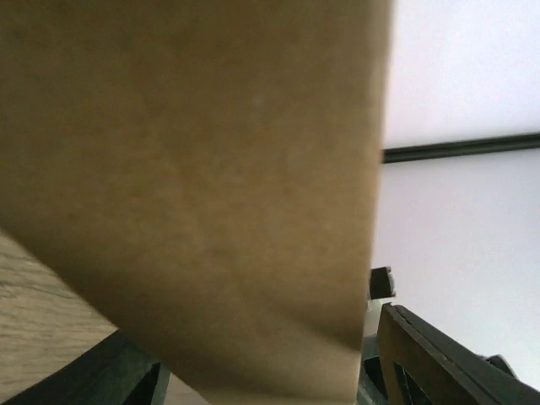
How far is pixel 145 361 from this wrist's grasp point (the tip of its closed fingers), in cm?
3.5

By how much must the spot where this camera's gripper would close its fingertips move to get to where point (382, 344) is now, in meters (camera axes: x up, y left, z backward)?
(-0.007, -0.032, -0.004)

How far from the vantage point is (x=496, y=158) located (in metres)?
0.79

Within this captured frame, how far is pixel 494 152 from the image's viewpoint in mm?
795

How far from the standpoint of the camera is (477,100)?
2.181ft

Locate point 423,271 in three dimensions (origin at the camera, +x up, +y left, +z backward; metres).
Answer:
(-0.149, -0.338, -0.742)

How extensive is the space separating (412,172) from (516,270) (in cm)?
31.0

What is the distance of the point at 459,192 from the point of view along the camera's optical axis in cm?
78.6

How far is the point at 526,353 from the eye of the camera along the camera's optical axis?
2.059 feet

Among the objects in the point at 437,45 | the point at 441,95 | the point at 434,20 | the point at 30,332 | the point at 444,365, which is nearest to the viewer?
the point at 444,365

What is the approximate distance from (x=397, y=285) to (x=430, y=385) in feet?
2.40

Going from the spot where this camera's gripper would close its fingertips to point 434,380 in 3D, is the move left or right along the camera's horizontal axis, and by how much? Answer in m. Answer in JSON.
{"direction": "right", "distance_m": 0.033}

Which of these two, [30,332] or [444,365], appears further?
[30,332]

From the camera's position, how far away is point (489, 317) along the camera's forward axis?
2.205ft

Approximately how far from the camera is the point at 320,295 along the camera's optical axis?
0.246ft

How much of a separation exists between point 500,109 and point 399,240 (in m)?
0.35

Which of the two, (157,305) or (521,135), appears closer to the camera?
(157,305)

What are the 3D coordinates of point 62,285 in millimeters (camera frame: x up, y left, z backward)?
(-62, 164, -253)

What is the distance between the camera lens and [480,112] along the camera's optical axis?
0.70 metres

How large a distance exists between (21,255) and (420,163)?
0.84 meters

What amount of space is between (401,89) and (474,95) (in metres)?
0.15

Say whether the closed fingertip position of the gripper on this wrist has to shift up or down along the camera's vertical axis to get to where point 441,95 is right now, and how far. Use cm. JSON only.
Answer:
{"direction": "up", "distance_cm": 25.4}

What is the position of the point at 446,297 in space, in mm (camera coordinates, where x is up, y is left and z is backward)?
(-199, -375, -710)

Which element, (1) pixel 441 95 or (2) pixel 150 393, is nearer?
(2) pixel 150 393

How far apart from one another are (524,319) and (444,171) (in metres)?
0.36

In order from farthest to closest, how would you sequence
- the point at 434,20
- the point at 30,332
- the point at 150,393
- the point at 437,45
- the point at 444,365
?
the point at 437,45
the point at 434,20
the point at 30,332
the point at 150,393
the point at 444,365

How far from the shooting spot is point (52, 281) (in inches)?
9.65
